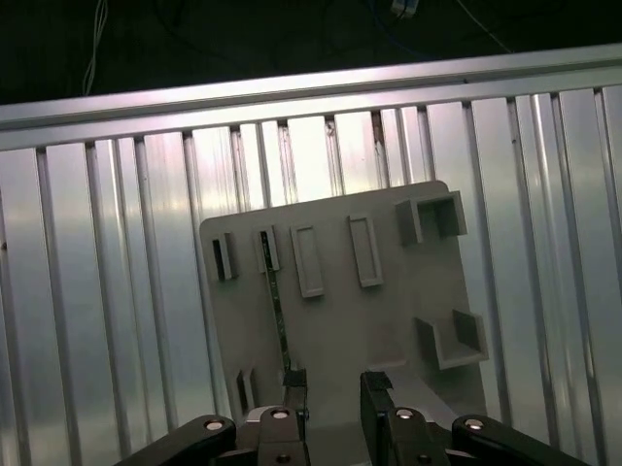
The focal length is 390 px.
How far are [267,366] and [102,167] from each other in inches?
8.31

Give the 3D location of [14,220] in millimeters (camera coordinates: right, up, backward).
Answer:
(-240, 14, -310)

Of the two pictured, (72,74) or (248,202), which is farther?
(72,74)

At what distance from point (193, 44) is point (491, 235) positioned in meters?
1.06

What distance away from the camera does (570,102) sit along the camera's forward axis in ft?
1.09

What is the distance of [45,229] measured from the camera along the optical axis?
312 mm

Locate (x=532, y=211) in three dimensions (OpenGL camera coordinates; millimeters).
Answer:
(192, 24, -329)

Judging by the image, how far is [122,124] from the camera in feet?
1.03

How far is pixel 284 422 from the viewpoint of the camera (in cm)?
10.9

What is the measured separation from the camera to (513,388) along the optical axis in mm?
324

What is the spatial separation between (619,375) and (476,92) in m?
0.27

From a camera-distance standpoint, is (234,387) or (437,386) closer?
(234,387)

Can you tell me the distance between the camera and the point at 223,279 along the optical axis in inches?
11.37

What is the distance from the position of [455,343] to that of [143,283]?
0.840ft

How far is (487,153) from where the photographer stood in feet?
1.08

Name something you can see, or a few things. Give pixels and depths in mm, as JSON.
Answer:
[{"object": "grey holder plate", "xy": [388, 320], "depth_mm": 312}]

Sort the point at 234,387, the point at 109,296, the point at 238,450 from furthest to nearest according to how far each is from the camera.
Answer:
the point at 109,296, the point at 234,387, the point at 238,450

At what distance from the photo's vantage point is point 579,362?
327 millimetres
